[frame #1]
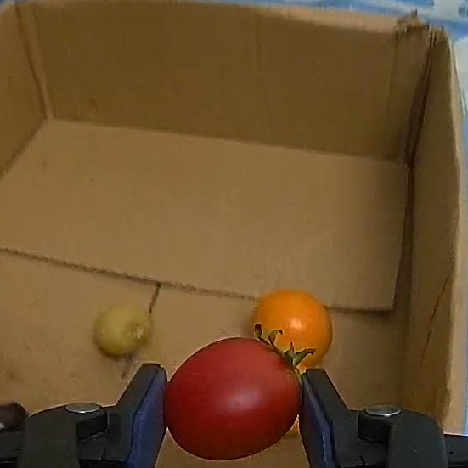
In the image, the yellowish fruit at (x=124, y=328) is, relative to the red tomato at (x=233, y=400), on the left.
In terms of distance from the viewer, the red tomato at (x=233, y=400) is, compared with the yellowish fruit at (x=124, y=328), closer.
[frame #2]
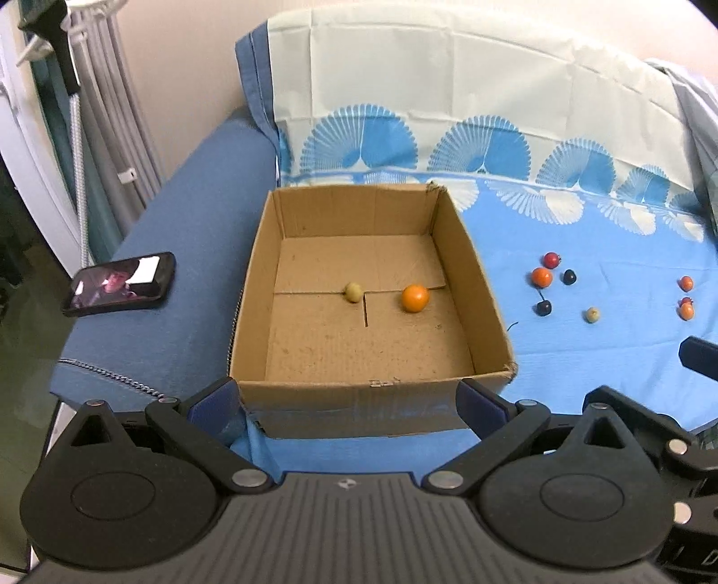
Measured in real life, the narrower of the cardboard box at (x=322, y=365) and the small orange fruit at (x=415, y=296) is the small orange fruit.
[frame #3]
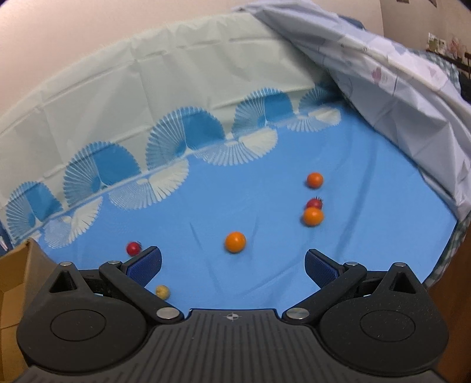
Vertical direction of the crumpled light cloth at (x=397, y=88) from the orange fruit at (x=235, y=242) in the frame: up
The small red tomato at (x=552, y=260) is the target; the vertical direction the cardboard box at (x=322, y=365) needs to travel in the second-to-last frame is up.
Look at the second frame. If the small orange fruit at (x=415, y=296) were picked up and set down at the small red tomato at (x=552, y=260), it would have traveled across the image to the right.
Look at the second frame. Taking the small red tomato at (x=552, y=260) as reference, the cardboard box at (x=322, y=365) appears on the left side in the photo.
